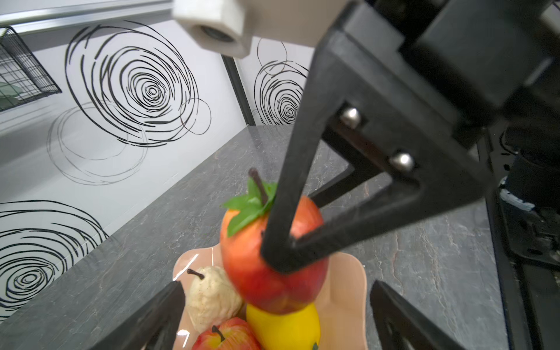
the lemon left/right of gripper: Right.
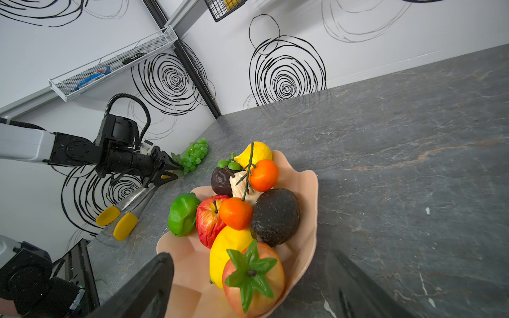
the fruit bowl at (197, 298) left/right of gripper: Left.
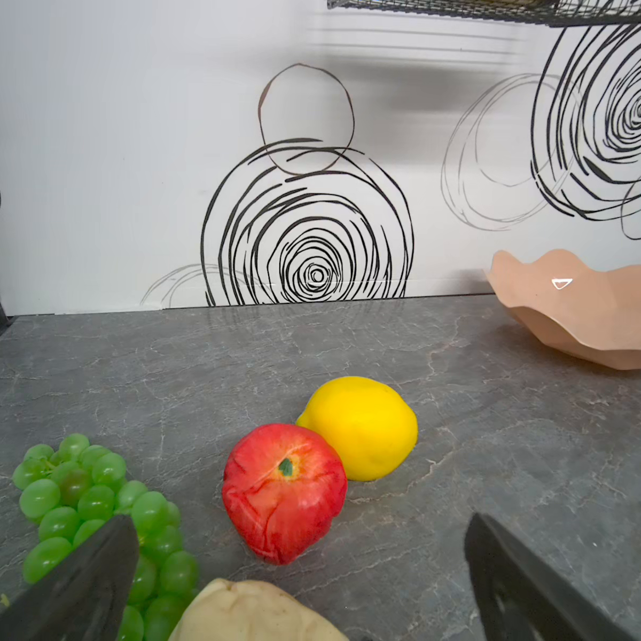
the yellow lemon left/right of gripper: Right.
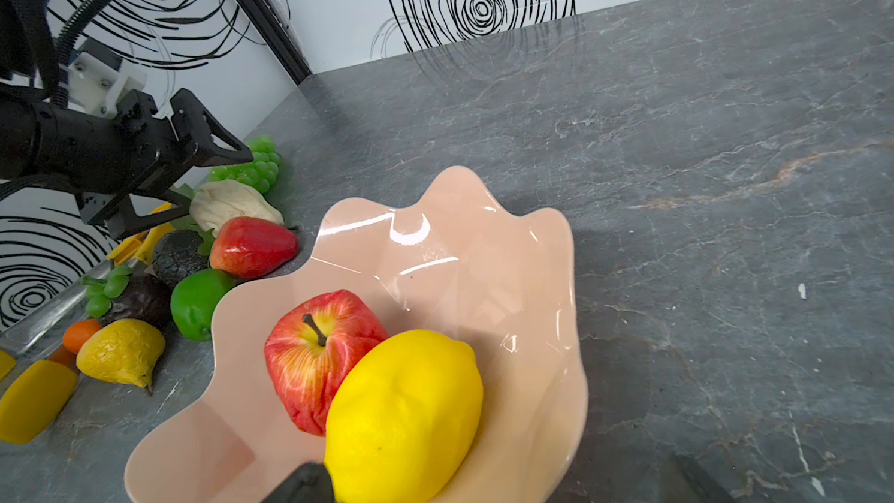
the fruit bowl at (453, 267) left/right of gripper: Left.
